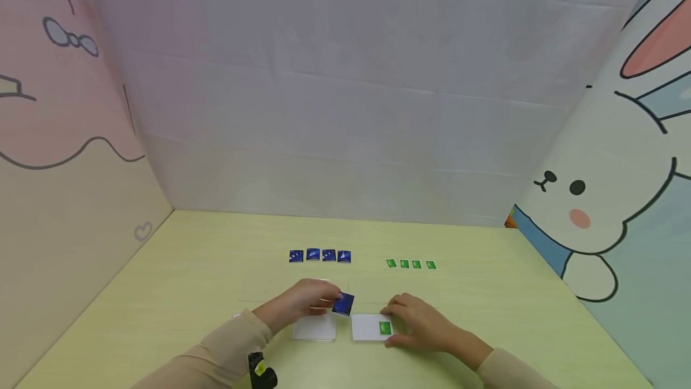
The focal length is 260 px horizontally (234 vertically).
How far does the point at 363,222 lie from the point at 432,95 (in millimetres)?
392

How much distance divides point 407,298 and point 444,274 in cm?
16.7

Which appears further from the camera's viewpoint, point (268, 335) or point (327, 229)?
point (327, 229)

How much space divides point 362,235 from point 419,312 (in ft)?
0.914

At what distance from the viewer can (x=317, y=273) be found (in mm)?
573

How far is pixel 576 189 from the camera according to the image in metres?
0.586

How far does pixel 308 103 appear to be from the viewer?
51.9 centimetres

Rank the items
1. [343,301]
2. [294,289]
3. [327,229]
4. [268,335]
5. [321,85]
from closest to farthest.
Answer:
1. [268,335]
2. [294,289]
3. [343,301]
4. [321,85]
5. [327,229]

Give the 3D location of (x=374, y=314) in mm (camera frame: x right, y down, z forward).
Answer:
(52, 257, 498)

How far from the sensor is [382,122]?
1.826 ft

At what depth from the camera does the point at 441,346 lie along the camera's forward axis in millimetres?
399

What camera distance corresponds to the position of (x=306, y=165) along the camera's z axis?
59.0cm

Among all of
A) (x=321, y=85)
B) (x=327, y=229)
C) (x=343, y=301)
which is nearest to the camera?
(x=343, y=301)

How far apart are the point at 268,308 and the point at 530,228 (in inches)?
27.95

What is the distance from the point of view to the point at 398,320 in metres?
0.502

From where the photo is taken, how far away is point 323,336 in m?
0.456

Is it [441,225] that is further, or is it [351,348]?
[441,225]

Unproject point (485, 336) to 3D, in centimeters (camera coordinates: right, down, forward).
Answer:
(25.1, 28.7, 46.8)

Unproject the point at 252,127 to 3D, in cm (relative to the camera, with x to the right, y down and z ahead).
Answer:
(-19.5, -15.3, 53.1)

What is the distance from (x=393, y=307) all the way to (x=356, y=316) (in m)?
0.076

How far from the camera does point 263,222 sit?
2.274 ft

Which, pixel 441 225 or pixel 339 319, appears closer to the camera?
pixel 339 319

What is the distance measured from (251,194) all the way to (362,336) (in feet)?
1.370
